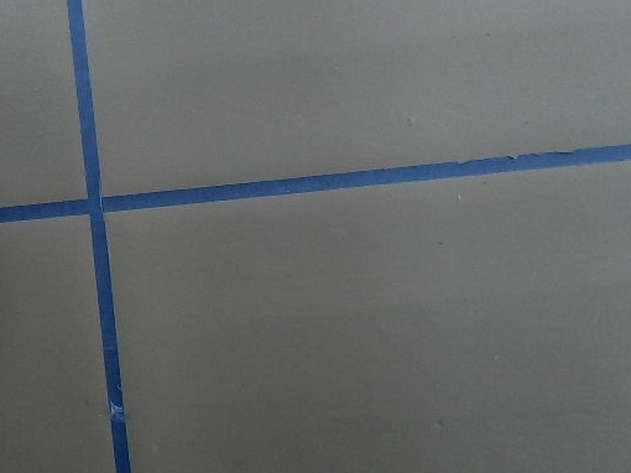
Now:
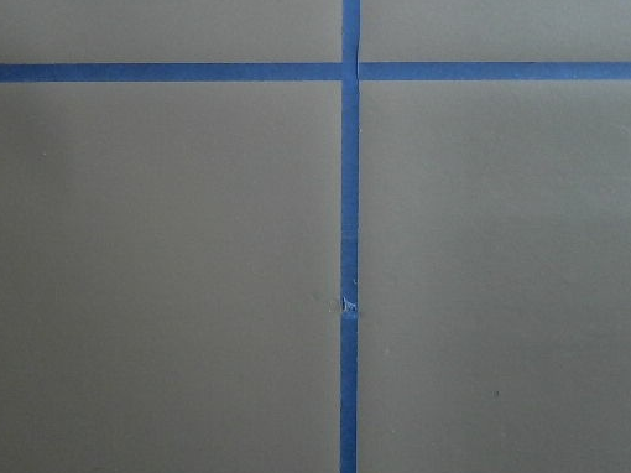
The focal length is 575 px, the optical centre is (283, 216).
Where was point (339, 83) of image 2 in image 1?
[87, 216]
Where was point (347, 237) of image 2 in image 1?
[108, 348]
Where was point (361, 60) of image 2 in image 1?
[103, 195]
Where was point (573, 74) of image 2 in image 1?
[286, 190]
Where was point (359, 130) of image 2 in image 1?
[108, 254]
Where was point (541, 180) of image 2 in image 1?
[271, 283]
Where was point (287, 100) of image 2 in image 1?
[45, 235]
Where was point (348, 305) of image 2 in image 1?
[115, 408]
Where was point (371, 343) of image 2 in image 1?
[140, 442]
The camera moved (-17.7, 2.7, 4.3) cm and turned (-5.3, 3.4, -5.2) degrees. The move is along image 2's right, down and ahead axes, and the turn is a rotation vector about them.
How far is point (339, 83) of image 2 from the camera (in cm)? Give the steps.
Match in image 1: (87, 216)
Lens distortion: small
Without the rotation = (87, 216) rotated by (5.3, -3.4, 5.2) degrees = (50, 142)
Shift in x = 50 - 339 = -289 px
Pixels from centre = 50 - 283 = -233 px
Depth = (focal length * move right - pixels from centre * move ahead) / shift = (575 * (-17.7) - (-233) * 4.3) / (-289) = (-10177.5 - (-1001.9)) / (-289) = -9175.6 / (-289) = 31.7 cm
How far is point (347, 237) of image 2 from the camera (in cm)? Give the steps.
Match in image 1: (108, 348)
Lens distortion: small
Without the rotation = (108, 348) rotated by (5.3, -3.4, 5.2) degrees = (64, 277)
Shift in x = 64 - 347 = -283 px
Pixels from centre = 64 - 283 = -219 px
Depth = (focal length * move right - pixels from centre * move ahead) / shift = (575 * (-17.7) - (-219) * 4.3) / (-283) = (-10177.5 - (-941.7)) / (-283) = -9235.8 / (-283) = 32.6 cm
